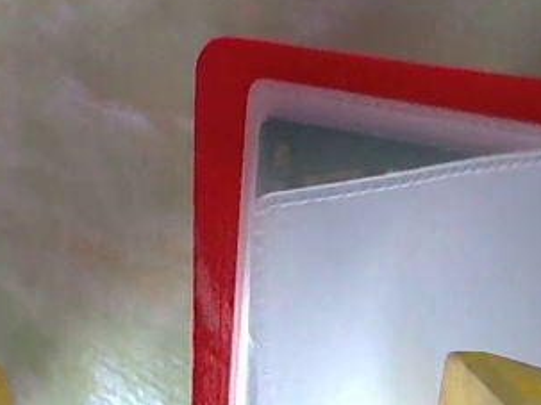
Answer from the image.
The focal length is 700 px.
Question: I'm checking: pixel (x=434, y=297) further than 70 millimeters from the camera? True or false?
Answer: True

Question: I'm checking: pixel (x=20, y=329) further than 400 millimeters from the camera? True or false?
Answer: False

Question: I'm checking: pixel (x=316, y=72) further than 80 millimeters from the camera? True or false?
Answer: True

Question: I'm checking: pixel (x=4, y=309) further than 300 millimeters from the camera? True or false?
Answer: False

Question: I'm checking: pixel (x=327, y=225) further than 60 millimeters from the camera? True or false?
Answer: True

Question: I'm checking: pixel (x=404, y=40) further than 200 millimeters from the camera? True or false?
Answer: False

